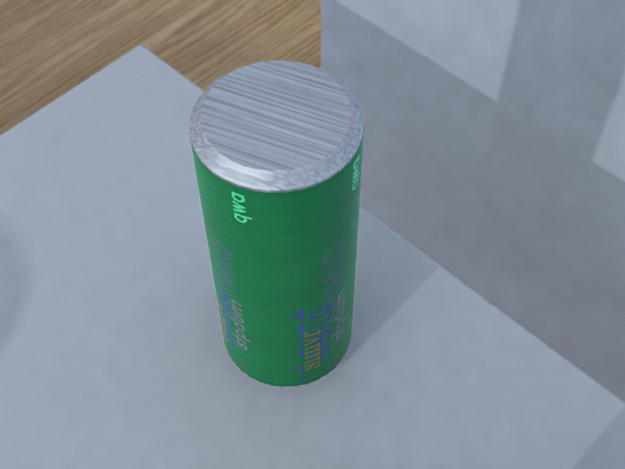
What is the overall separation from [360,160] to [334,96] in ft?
0.070

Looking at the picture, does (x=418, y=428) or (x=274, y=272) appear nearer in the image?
(x=274, y=272)

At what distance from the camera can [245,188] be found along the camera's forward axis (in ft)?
0.868

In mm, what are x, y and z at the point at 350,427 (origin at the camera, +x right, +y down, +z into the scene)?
(15, 76, 360)

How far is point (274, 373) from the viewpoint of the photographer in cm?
35.6

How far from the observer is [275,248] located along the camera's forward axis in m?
0.287

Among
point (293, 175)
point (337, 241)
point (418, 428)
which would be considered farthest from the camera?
point (418, 428)

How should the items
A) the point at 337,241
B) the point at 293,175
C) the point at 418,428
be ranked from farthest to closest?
the point at 418,428, the point at 337,241, the point at 293,175

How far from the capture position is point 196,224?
1.371 feet

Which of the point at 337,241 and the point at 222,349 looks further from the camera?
the point at 222,349

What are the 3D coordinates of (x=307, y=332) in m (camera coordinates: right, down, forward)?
(-0.002, 0.036, 0.332)

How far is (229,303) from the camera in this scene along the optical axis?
32.9 centimetres

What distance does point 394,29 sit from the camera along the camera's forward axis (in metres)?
0.575

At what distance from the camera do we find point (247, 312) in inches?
12.76

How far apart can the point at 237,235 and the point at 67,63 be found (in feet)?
4.985

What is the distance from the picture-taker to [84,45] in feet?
5.693

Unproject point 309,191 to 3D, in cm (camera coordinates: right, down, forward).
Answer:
(-0.1, -1.3, 26.6)

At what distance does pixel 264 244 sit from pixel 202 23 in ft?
5.089

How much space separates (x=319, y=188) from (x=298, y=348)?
92mm

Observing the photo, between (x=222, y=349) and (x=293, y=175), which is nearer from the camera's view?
(x=293, y=175)

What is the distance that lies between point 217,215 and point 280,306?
1.82 inches

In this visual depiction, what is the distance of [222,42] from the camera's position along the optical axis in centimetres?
173.8

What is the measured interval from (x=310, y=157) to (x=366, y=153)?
426 millimetres
